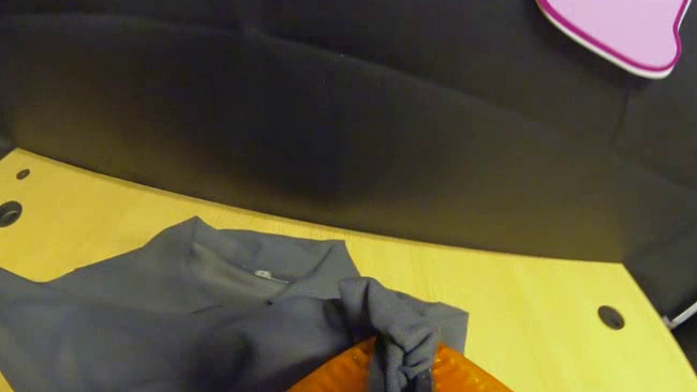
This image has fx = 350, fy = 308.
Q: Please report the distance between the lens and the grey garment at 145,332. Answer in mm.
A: 219 mm, roughly.
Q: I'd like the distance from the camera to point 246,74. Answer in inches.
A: Maybe 8.8 in.
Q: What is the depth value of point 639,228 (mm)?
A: Maybe 318 mm.
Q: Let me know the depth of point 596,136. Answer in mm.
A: Roughly 226 mm.
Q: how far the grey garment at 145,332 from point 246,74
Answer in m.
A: 0.237 m
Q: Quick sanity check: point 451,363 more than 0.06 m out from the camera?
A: Yes
